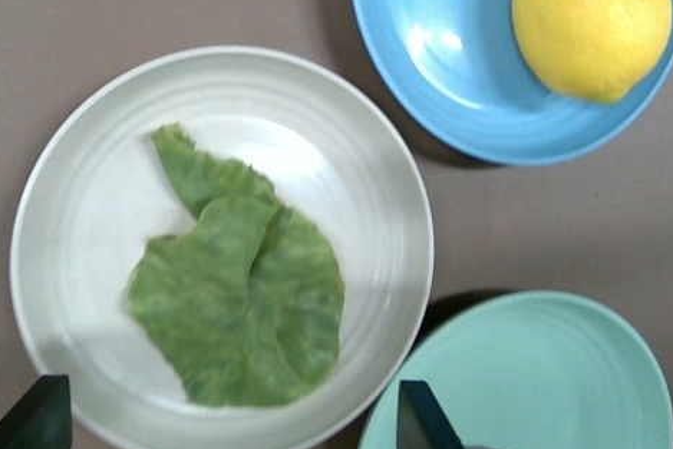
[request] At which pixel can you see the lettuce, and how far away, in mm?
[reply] (244, 304), 269 mm
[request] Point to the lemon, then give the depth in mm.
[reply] (591, 12), 251 mm
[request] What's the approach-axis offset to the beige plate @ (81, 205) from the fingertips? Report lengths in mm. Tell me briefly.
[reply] About 88 mm.
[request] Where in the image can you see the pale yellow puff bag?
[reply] I can't answer that: there isn't a pale yellow puff bag in the photo.
